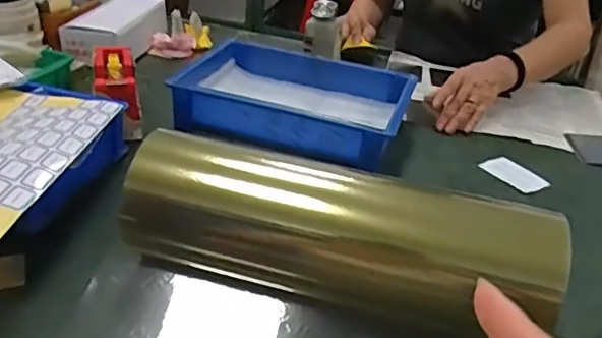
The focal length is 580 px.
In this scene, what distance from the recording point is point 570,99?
0.99 m

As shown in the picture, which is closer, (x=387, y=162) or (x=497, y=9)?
(x=387, y=162)

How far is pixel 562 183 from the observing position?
2.438 feet

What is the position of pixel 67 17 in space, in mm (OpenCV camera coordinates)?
(-378, -245, 936)

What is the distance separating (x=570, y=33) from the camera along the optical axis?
94.5 cm

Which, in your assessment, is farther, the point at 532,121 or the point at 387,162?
the point at 532,121

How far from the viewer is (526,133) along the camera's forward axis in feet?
2.79

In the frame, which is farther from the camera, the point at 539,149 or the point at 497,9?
the point at 497,9

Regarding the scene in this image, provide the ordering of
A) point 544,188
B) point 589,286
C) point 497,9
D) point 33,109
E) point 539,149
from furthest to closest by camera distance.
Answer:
point 497,9
point 539,149
point 544,188
point 33,109
point 589,286

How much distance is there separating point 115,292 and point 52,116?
233 millimetres

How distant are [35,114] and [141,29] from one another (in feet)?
1.28

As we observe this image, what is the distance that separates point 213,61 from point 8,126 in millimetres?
341

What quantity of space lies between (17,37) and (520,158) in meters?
0.72

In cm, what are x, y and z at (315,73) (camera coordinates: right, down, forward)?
(2.3, -14.8, 90.1)

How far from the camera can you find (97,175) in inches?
25.47

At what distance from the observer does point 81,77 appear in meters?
0.85

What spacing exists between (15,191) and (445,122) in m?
0.57

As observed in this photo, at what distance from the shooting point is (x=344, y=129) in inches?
27.54

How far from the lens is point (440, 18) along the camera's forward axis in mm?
1149

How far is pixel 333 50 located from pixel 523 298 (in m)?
0.57

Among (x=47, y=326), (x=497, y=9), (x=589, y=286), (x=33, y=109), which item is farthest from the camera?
(x=497, y=9)

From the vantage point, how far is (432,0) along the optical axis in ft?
3.71

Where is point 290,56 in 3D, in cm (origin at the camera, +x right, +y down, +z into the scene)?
(-1.7, -17.5, 89.8)
